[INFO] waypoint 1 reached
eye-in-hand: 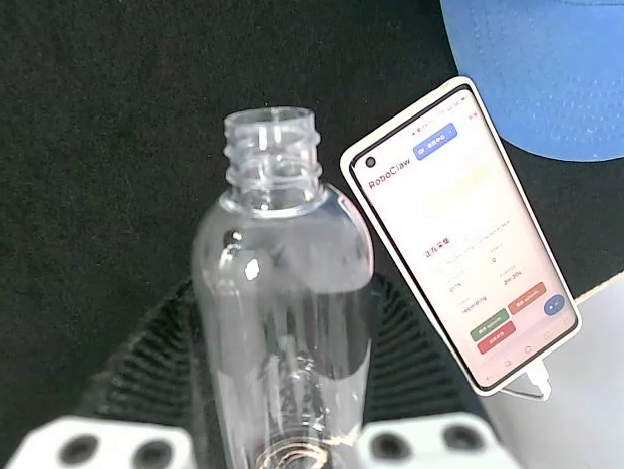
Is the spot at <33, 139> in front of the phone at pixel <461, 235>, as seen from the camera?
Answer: yes
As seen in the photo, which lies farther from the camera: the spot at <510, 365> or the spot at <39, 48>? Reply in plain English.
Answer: The spot at <510, 365> is further.
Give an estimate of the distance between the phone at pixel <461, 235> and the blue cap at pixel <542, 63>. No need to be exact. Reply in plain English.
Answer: My estimate is 87 mm.
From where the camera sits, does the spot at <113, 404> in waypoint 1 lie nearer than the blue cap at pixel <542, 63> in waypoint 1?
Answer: yes
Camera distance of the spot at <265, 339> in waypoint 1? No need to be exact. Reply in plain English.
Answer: Around 111 mm.
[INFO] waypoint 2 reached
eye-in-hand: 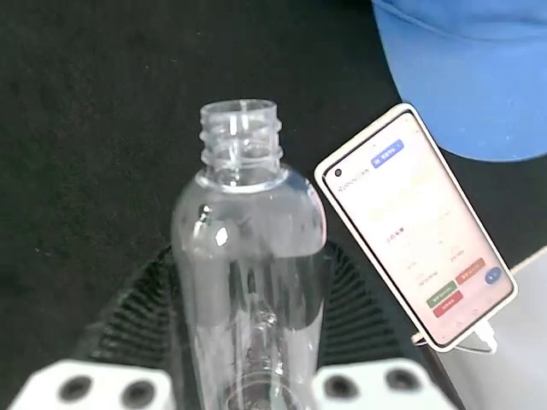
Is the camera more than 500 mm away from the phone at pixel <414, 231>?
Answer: no
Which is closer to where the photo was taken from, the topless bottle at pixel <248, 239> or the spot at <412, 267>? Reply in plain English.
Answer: The topless bottle at pixel <248, 239>.
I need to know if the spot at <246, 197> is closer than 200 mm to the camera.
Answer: yes
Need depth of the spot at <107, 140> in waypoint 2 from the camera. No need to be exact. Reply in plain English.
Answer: 219 mm.
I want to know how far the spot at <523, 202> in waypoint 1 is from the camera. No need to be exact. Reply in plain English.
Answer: Roughly 238 mm from the viewpoint.
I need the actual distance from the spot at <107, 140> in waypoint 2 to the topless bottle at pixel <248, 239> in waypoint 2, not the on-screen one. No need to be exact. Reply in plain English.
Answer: They're about 145 mm apart.
